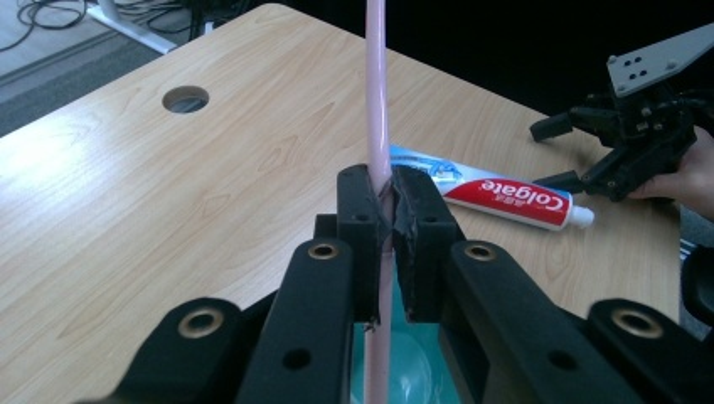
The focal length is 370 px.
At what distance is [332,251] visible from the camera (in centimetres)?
7.8

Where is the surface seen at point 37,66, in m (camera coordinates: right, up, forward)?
(-1.165, 0.496, 1.325)

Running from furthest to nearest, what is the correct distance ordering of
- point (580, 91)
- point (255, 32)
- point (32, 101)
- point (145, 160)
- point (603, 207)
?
point (32, 101), point (580, 91), point (255, 32), point (603, 207), point (145, 160)

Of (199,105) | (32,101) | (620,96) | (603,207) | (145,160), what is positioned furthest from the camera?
(32,101)

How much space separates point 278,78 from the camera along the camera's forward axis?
448 millimetres

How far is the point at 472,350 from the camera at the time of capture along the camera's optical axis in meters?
0.075

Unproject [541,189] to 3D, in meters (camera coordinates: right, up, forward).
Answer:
(0.169, 0.012, 0.334)

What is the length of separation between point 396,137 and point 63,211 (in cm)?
31.7

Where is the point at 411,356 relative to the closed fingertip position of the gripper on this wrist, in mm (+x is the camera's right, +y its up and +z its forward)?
(29, -107, 147)

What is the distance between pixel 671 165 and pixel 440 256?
0.361 meters

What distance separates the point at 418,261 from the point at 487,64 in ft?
1.927

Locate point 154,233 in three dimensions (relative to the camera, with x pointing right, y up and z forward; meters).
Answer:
(-0.168, -0.025, 0.300)

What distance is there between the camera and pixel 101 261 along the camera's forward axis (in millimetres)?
281

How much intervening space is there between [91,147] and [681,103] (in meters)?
0.521

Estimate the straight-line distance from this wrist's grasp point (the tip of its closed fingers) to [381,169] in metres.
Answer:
0.013

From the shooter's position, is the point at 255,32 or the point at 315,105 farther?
the point at 255,32

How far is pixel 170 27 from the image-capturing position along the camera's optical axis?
5.225ft

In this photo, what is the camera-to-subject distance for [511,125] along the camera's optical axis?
0.445 metres

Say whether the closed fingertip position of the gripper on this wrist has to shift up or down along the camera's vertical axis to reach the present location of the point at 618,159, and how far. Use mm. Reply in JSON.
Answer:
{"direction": "up", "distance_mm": 41}

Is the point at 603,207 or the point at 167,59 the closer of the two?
the point at 603,207

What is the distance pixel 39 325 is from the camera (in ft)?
0.813

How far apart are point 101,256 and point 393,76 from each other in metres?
0.376

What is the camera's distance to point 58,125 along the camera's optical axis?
360mm

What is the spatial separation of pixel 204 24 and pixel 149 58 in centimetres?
30.8

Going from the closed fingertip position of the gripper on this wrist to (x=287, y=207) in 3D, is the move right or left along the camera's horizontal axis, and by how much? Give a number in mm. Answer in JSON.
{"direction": "left", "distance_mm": 73}

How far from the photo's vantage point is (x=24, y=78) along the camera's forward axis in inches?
50.47

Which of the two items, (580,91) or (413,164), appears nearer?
(413,164)
